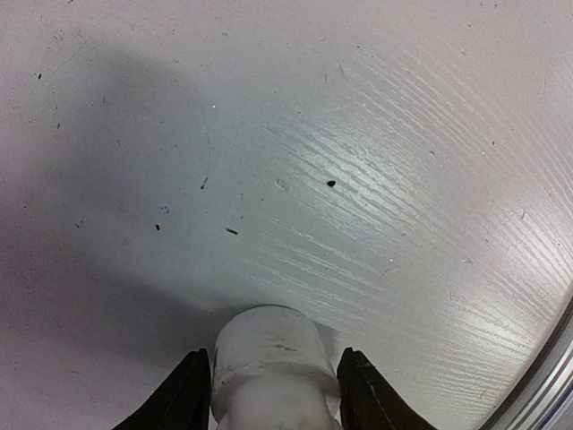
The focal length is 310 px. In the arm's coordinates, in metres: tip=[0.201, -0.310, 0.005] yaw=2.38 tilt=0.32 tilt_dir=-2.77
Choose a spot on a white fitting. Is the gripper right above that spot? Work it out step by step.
White fitting: pixel (275, 382)
Spot straight below the gripper: (276, 350)
Error right in the image ≈ -0.004 m
Error up in the image ≈ 0.011 m (as if seen from straight overhead; perspective puts the point's pixel below the landing spot)
Image right, in the arm's axes = (cos(yaw), sin(yaw)) = (cos(2.38), sin(2.38)) = (-0.724, 0.690)
Image up, in the arm's axes = (-sin(yaw), cos(yaw)) = (-0.690, -0.724)
Move = error right × image right + error up × image up = -0.004 × (-0.724, 0.690) + 0.011 × (-0.690, -0.724) = (-0.005, -0.011) m
Goal = tip + move = (0.201, -0.310) + (-0.005, -0.011) = (0.196, -0.321) m
Distance to move = √((-0.005)² + (-0.011)²) = 0.012 m
Lined up (within 0.02 m)? 0.012 < 0.02, so yes
